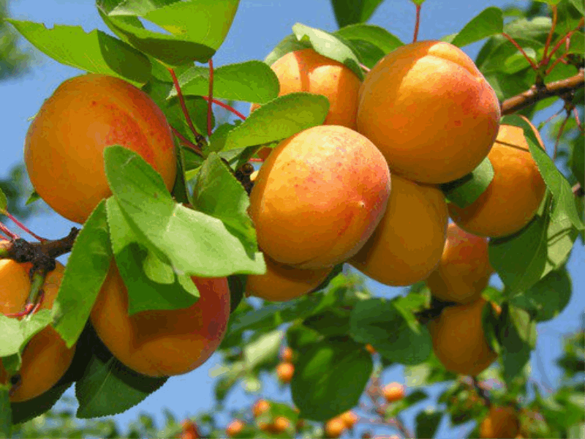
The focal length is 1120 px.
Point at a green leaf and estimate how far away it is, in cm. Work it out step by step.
Location: (173, 222)
Endpoints: (104, 157), (261, 273)
Apparent size = √((261 - 104)² + (273 - 157)²) = 195 px
Physical size ≈ 5.5 cm
Depth = focal length · physical size / apparent size = 1120 · 5.5 / 195 = 31.6 cm
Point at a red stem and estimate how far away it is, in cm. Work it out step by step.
Location: (210, 97)
Endpoints: (209, 136), (211, 58)
Apparent size = √((211 - 209)² + (136 - 58)²) = 78 px
Physical size ≈ 2.7 cm
Depth = focal length · physical size / apparent size = 1120 · 2.7 / 78 = 38.8 cm
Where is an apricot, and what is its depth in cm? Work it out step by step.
Location: (87, 140)
Endpoints: (31, 179), (154, 103)
Apparent size = √((154 - 31)² + (179 - 103)²) = 145 px
Physical size ≈ 4.7 cm
Depth = focal length · physical size / apparent size = 1120 · 4.7 / 145 = 36.3 cm
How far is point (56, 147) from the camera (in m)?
0.361
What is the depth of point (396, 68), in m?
0.401
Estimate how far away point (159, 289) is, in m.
0.330
